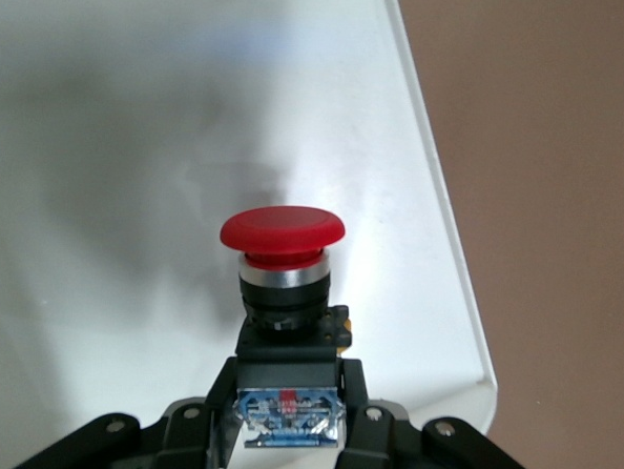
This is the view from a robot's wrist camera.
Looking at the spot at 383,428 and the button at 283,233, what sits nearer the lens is the spot at 383,428.
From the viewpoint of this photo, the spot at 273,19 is 0.188m away.
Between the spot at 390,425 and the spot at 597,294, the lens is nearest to the spot at 390,425.
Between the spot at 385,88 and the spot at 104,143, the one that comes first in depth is the spot at 104,143.
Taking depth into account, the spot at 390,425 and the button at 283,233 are 0.064m apart.
